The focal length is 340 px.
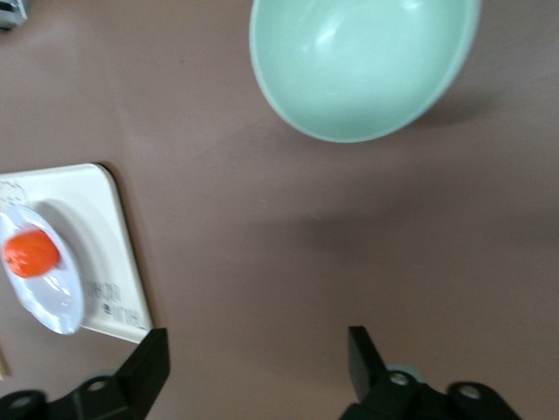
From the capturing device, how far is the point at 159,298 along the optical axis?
46.2cm

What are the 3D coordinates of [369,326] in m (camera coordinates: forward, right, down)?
(0.315, 0.082, 0.108)

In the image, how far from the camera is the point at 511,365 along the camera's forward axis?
0.263 metres

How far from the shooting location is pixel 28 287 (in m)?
0.647

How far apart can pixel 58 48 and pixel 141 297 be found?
34.0 centimetres

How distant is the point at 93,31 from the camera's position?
0.383 m

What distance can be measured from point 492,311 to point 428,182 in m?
0.111

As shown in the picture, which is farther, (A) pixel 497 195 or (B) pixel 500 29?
(A) pixel 497 195

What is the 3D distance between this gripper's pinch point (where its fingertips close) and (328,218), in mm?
160

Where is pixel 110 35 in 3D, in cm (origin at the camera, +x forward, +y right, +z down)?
(37.3, -19.1, -19.6)

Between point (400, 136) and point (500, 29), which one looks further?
point (400, 136)

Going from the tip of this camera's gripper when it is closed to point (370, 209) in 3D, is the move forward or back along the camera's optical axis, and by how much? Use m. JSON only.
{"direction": "forward", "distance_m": 0.120}

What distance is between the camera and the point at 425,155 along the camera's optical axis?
252mm

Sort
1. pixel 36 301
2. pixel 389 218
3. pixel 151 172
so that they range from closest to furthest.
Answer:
pixel 389 218 → pixel 151 172 → pixel 36 301

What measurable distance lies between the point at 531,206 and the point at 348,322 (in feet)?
0.594

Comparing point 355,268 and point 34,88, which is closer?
point 355,268

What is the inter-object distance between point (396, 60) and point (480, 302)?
0.193m

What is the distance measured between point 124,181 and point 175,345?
0.236 m

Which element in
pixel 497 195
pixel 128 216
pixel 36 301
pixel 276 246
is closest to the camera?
pixel 497 195

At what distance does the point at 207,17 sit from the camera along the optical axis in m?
0.309

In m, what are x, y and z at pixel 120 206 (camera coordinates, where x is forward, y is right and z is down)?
(0.447, -0.213, -0.006)

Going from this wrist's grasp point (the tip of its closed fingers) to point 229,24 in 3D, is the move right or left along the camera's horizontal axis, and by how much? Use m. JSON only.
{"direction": "left", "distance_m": 0.036}

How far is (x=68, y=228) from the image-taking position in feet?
1.715

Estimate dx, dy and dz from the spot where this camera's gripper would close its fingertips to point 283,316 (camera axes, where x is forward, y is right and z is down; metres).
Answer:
(0.199, 0.013, 0.053)

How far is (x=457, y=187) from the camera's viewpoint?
0.810 feet

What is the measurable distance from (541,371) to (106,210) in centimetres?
49.7

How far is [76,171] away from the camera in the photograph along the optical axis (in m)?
0.463
